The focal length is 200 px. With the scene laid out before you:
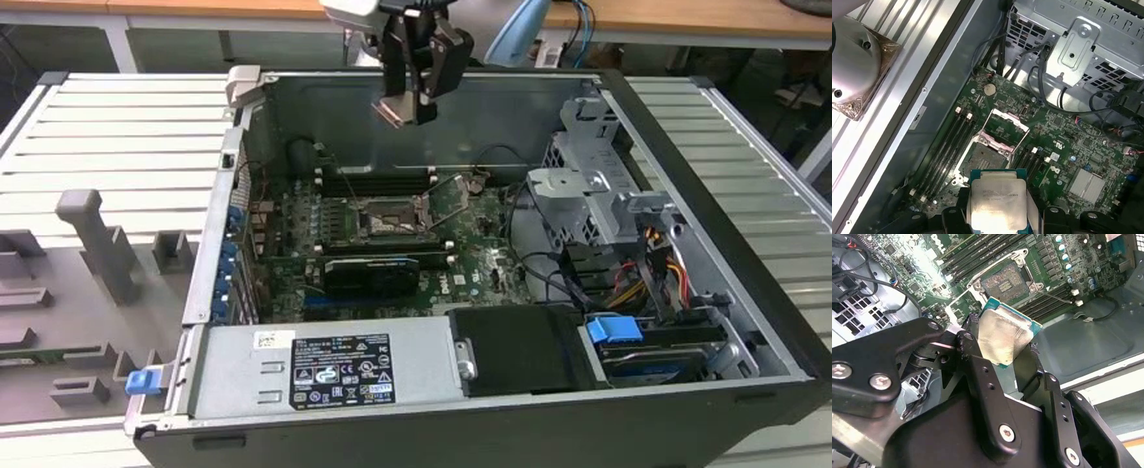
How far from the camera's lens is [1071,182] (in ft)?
1.05

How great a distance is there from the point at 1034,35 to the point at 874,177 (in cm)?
26.8

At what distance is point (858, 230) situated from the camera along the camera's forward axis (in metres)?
0.23

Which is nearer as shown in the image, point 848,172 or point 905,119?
point 905,119

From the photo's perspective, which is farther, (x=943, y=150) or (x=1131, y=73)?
(x=943, y=150)

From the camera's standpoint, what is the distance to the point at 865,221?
23.6cm

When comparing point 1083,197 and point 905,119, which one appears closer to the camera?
point 905,119

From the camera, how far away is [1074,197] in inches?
12.59

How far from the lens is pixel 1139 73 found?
0.837 ft

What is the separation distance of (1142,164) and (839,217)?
15.58 inches

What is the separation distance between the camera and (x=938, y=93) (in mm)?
241

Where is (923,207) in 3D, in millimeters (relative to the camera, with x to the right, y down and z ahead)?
(-105, 147, 323)

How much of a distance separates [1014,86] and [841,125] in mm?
315

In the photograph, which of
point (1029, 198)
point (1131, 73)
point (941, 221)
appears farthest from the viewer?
point (1131, 73)

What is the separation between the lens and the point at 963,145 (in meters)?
0.32

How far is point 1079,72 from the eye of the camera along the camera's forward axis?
0.831 feet

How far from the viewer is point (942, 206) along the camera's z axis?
32.3 centimetres

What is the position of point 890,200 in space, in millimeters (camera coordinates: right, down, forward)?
(-138, 119, 281)

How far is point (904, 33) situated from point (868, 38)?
6.2 centimetres

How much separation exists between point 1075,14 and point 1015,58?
121 mm

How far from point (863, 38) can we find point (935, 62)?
231 millimetres

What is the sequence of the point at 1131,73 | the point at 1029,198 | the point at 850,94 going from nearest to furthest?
the point at 1029,198, the point at 1131,73, the point at 850,94

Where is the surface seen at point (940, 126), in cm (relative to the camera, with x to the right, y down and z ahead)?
(-7.7, 1.6, 33.0)
